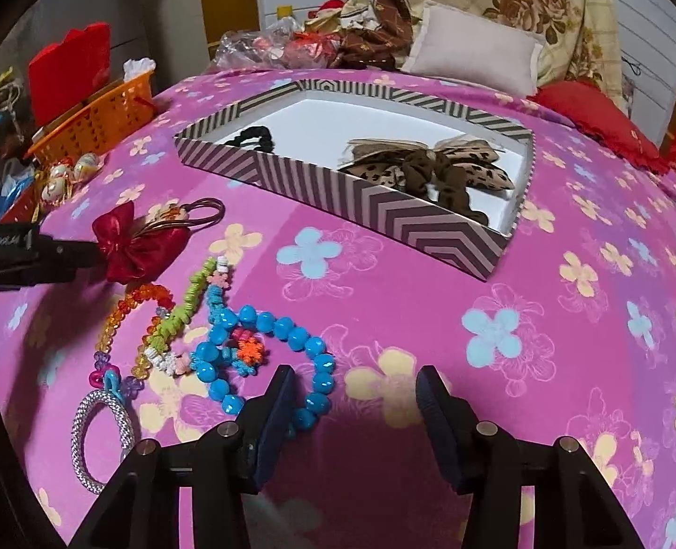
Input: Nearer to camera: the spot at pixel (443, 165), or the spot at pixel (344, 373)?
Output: The spot at pixel (344, 373)
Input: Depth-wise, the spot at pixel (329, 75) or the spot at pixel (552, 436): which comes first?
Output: The spot at pixel (552, 436)
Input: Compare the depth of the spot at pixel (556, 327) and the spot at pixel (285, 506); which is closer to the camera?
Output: The spot at pixel (285, 506)
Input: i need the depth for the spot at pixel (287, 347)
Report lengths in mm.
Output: 137 mm
